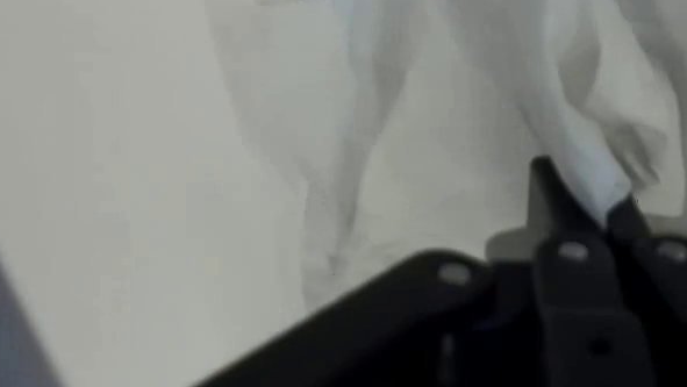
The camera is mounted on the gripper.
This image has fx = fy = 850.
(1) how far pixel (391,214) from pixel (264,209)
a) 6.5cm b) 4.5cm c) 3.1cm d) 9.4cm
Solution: c) 3.1cm
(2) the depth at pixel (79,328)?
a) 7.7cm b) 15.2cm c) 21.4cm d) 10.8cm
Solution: c) 21.4cm
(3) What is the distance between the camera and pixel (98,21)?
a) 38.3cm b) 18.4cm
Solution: b) 18.4cm
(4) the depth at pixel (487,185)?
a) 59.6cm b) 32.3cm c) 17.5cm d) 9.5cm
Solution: c) 17.5cm
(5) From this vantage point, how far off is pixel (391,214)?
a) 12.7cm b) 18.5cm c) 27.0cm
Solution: b) 18.5cm
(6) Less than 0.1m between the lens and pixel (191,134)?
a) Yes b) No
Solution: b) No
